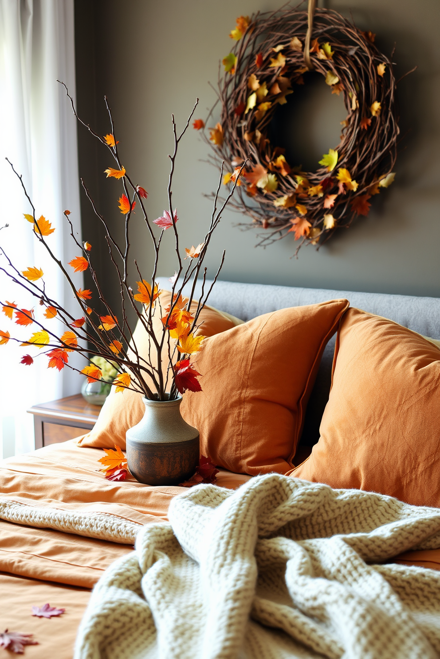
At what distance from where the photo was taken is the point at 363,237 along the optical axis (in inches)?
81.6

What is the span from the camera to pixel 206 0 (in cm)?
233

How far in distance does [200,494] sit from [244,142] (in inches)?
59.6

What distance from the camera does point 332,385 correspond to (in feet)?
4.86

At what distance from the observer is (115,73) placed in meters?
2.63

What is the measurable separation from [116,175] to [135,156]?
148 cm

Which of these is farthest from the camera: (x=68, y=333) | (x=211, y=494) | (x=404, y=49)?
(x=404, y=49)

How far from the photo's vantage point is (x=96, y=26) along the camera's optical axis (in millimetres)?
2646

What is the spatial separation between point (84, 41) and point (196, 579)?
8.35ft

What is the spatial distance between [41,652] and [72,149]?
2.20m

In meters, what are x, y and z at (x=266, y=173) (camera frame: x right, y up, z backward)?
(0.18, 0.59, -2.10)

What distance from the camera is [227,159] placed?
2.25 metres

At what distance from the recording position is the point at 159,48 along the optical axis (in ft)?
8.14

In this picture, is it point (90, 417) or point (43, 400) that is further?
point (43, 400)

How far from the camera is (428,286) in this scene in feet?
6.45

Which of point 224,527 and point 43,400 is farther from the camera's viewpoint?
point 43,400

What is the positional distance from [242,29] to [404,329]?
1416 millimetres

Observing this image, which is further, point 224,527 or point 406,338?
point 406,338

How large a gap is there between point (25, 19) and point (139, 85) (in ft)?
1.74

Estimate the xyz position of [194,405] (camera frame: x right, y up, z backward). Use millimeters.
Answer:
(-70, -215, -1575)

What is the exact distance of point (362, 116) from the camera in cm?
191

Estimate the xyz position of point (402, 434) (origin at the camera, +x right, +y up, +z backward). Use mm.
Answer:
(404, -232, -1239)

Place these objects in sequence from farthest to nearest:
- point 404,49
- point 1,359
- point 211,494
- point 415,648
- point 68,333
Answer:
1. point 1,359
2. point 404,49
3. point 68,333
4. point 211,494
5. point 415,648
